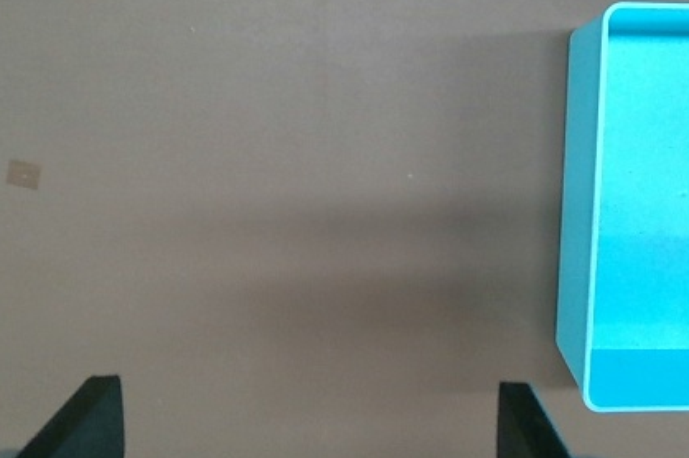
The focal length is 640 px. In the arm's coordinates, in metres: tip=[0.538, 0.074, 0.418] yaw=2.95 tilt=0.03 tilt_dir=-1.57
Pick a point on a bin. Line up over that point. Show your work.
Bin: pixel (576, 211)
Going straight down, the gripper lands at: (345, 190)
Error right in the picture ≈ 0.197 m
Error up in the picture ≈ -0.015 m
Picture right, in the arm's axes = (cos(yaw), sin(yaw)) = (cos(2.95), sin(2.95)) = (-0.982, 0.190)
Picture up, in the arm's axes = (-sin(yaw), cos(yaw)) = (-0.190, -0.982)
Move = error right × picture right + error up × picture up = 0.197 × (-0.982, 0.190) + (-0.015) × (-0.190, -0.982) = (-0.191, 0.052) m
Target = tip + move = (0.538, 0.074) + (-0.191, 0.052) = (0.347, 0.126) m
Distance to move = √((-0.191)² + 0.052²) = 0.198 m
Lined up before the move (within 0.02 m)? 0.198 ≥ 0.02, so no
